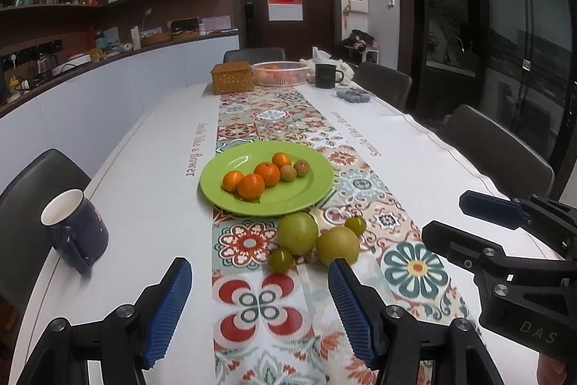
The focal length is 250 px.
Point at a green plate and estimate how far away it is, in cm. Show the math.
Position in the image: (288, 197)
Opposite edges: (200, 178), (333, 178)
Apparent size = 333 - 200 = 133 px
True size ≈ 21.5 cm
Distance from the camera = focal length * true size / apparent size = 250 * 21.5 / 133 = 40.4 cm
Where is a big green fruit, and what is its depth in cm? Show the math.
Position in the image: (297, 232)
Opposite edges: (279, 223), (315, 241)
Apparent size = sqrt((315 - 279)^2 + (241 - 223)^2) = 40 px
True size ≈ 4.5 cm
Distance from the camera = focal length * true size / apparent size = 250 * 4.5 / 40 = 28.1 cm
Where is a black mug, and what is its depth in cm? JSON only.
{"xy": [79, 232], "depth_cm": 26.6}
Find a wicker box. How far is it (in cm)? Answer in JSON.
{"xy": [234, 76], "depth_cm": 88.0}
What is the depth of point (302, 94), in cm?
84.6
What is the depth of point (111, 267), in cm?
29.4
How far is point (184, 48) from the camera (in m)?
1.657
